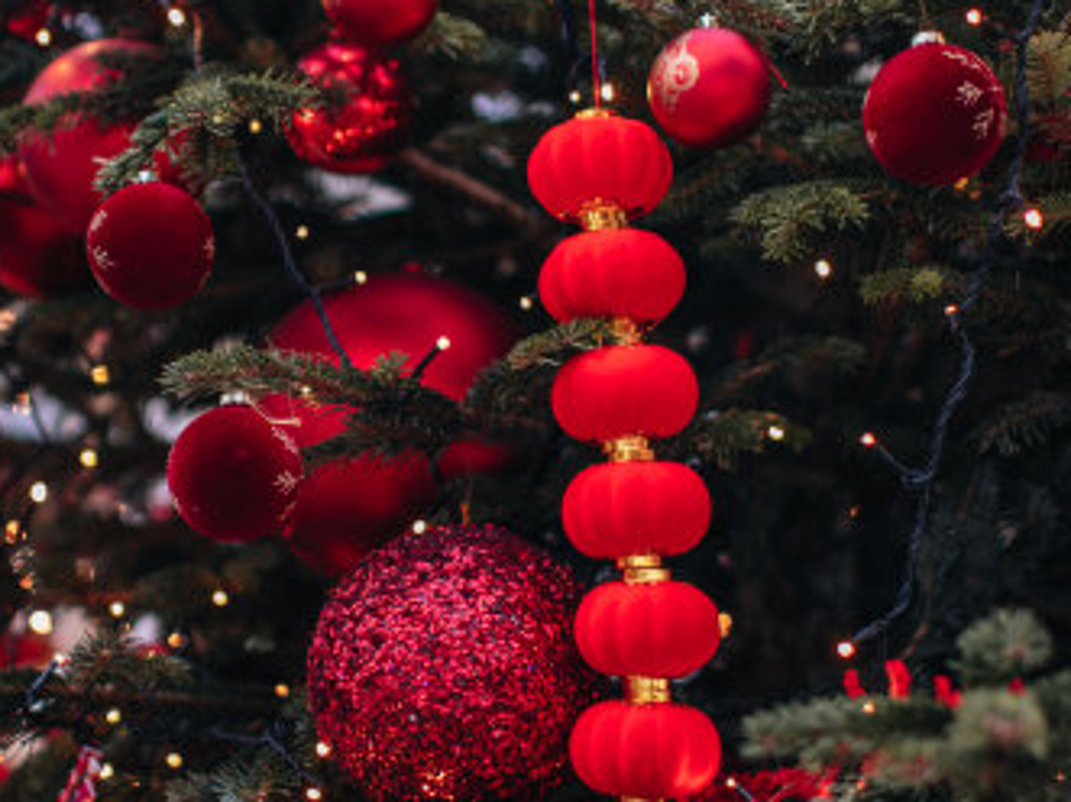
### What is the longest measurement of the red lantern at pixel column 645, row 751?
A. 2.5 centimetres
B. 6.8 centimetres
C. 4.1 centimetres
B

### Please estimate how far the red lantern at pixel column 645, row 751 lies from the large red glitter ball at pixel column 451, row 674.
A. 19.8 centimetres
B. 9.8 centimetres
B

